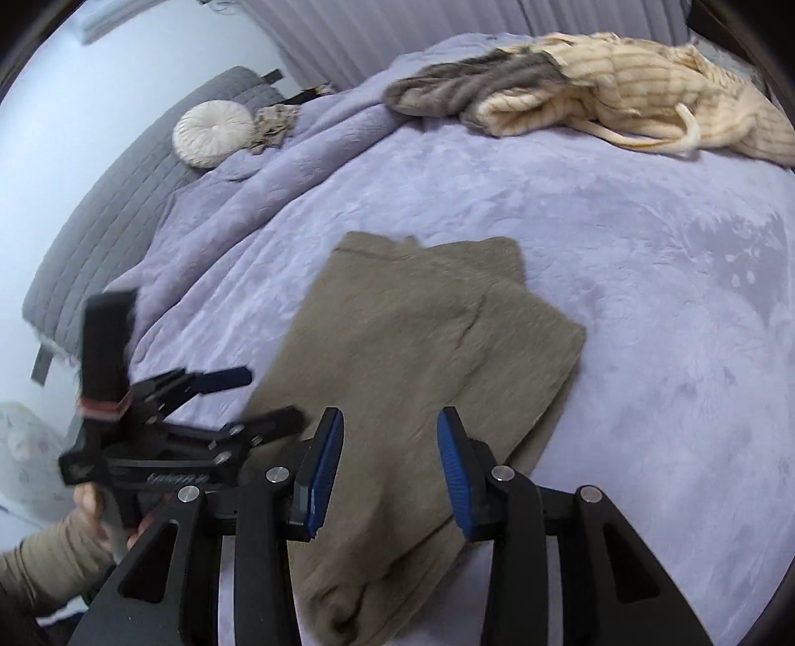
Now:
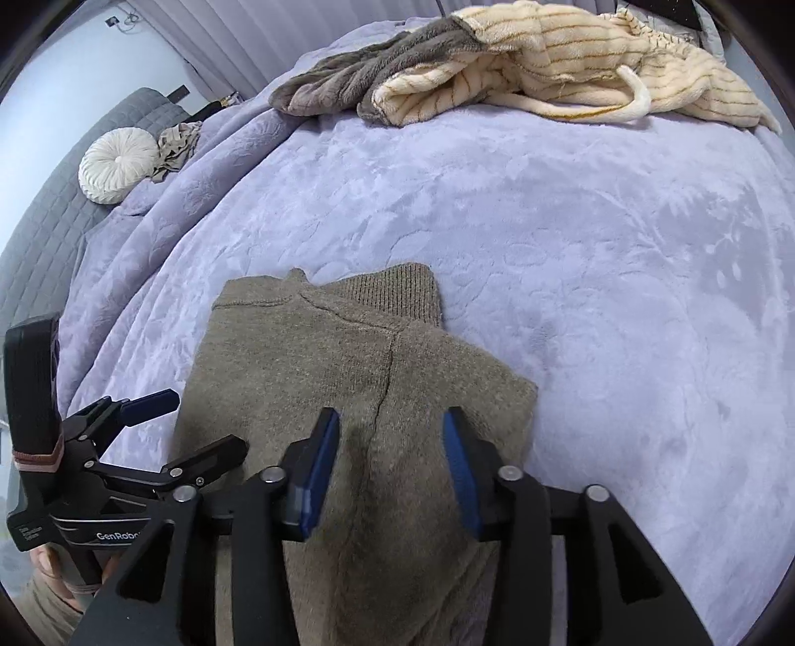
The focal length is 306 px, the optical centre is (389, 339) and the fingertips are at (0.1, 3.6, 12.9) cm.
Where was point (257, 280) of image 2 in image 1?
[378, 238]
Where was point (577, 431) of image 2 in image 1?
[613, 365]
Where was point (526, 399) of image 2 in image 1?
[576, 339]
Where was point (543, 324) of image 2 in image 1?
[594, 289]
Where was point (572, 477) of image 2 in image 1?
[603, 413]
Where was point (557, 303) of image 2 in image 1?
[605, 276]
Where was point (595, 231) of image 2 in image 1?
[638, 232]
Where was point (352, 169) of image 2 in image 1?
[458, 166]
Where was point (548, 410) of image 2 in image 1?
[591, 349]
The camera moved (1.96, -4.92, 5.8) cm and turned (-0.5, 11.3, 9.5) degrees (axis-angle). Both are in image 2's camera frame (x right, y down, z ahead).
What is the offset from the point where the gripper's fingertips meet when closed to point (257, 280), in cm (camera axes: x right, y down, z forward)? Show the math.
Same point in image 1: (378, 238)
Lens distortion: too large to triangulate
Estimated depth ≈ 21.2 cm
Right of the camera ≈ -9.9 cm
Down from the camera ≈ -4.5 cm
Offset = (right, down, depth) - fingertips = (-9.9, -4.5, 21.2) - (0.1, 3.6, 12.9) = (-10.0, -8.1, 8.3) cm
If I closed now, would that point be between the fingertips? no
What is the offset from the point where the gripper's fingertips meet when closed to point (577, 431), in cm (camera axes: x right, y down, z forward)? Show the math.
Same point in image 1: (613, 365)
Lens distortion: too large to triangulate
Estimated depth ≈ 11.8 cm
Right of the camera ≈ 8.7 cm
Down from the camera ≈ 4.2 cm
Offset = (right, down, depth) - fingertips = (8.7, 4.2, 11.8) - (0.1, 3.6, 12.9) = (8.6, 0.6, -1.1) cm
If I closed now, would that point be between the fingertips? no
